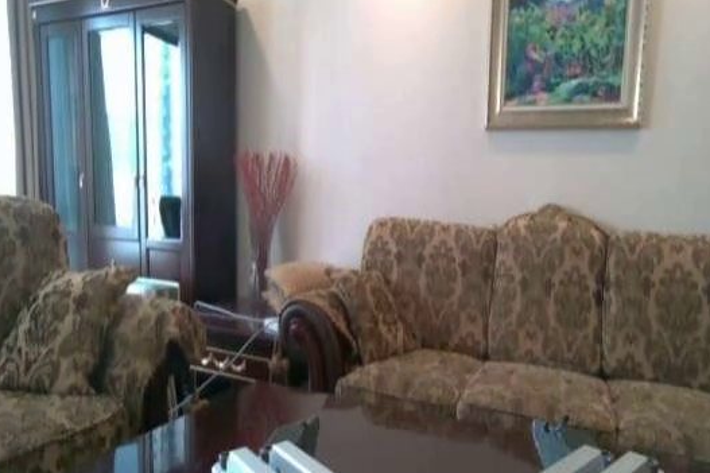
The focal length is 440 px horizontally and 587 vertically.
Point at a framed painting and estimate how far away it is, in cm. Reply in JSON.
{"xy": [570, 16], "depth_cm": 234.6}
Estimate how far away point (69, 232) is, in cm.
329.4
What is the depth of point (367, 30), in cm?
278.5
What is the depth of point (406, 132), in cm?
274.1
